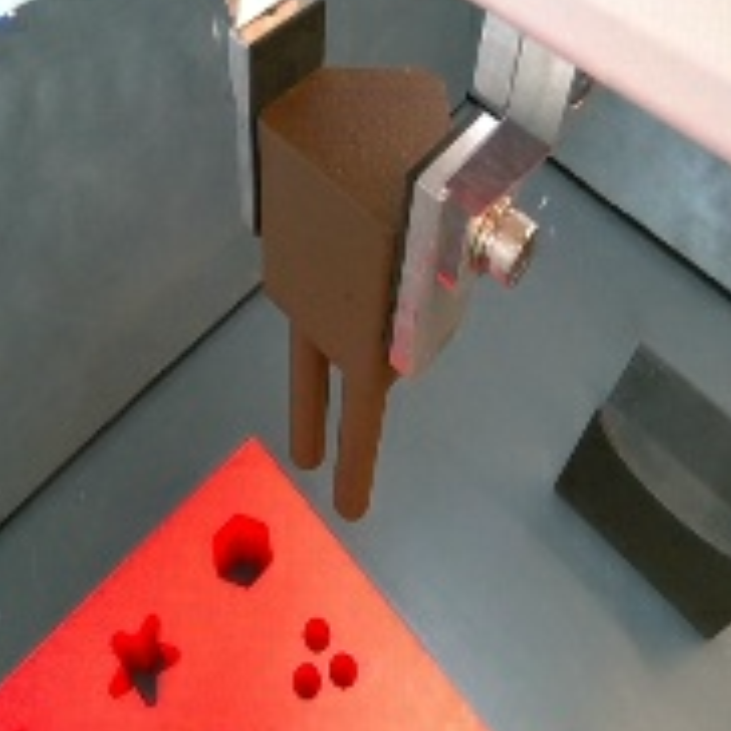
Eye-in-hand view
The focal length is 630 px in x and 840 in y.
What distance is there between the point at x=439, y=18 and the red foam board seen at x=206, y=724? -> roughly 20.4 inches
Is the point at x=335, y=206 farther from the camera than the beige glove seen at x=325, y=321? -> I don't see a beige glove.
